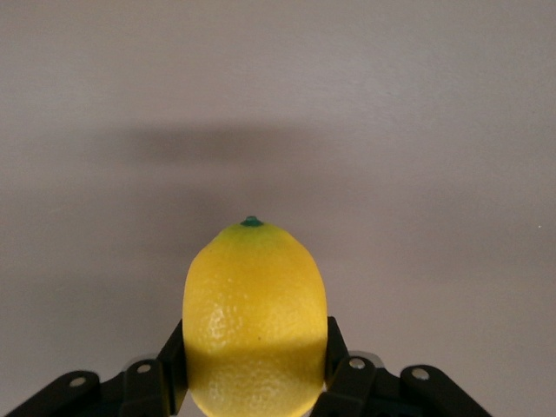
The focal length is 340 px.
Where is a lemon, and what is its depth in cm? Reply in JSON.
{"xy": [255, 299], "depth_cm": 11.9}
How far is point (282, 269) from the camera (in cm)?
12.7
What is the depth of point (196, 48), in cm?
26.3
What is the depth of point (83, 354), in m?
0.351
